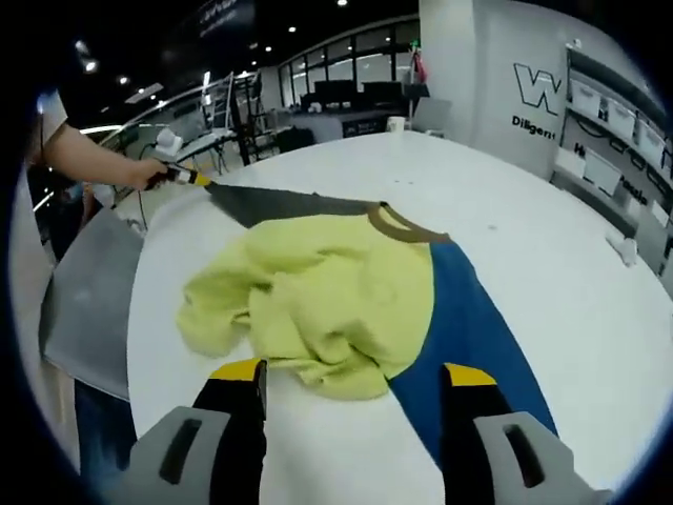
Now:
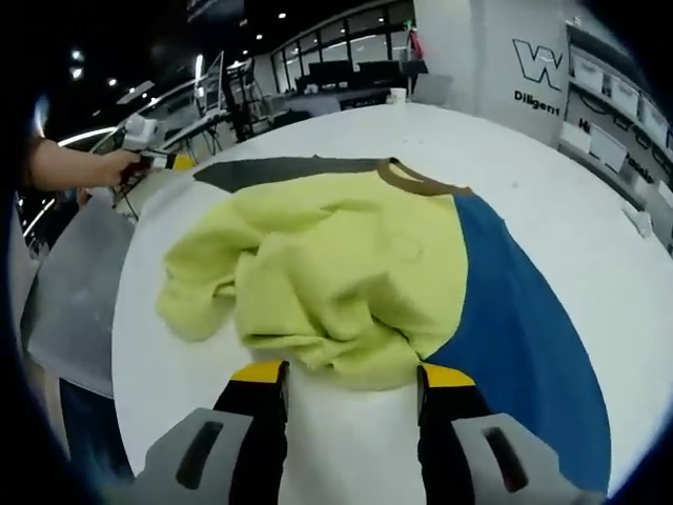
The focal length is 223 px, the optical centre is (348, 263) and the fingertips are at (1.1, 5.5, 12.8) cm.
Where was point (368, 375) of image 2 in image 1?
[349, 389]
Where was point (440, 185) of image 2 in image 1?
[421, 231]
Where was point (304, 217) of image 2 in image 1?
[304, 260]
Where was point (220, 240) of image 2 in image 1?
[235, 276]
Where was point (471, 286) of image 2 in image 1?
[433, 325]
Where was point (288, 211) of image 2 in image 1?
[291, 255]
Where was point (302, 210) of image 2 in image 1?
[303, 255]
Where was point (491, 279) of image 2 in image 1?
[452, 320]
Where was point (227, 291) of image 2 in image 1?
[242, 320]
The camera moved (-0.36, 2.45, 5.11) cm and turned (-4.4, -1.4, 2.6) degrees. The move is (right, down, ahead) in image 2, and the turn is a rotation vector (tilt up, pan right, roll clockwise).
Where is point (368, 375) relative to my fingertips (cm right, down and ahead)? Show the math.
Same point in image 1: (349, 389)
Lens distortion: too large to triangulate
Depth by eye ≈ 11.1 cm
Right of the camera ≈ 1.1 cm
Down from the camera ≈ 6.2 cm
From the fingertips = (right, down, depth) - fingertips = (1.1, 6.2, 11.1) - (1.1, 5.5, 12.8) = (0.0, 0.7, -1.7) cm
Would closing now pinch that exact spot? yes
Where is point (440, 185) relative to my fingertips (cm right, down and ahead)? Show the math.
Same point in image 1: (421, 231)
Lens distortion: too large to triangulate
Depth by eye ≈ 24.6 cm
Right of the camera ≈ 11.2 cm
Down from the camera ≈ -9.6 cm
From the fingertips = (right, down, depth) - fingertips = (11.2, -9.6, 24.6) - (1.1, 5.5, 12.8) = (10.1, -15.1, 11.8) cm
Would closing now pinch that exact spot? no
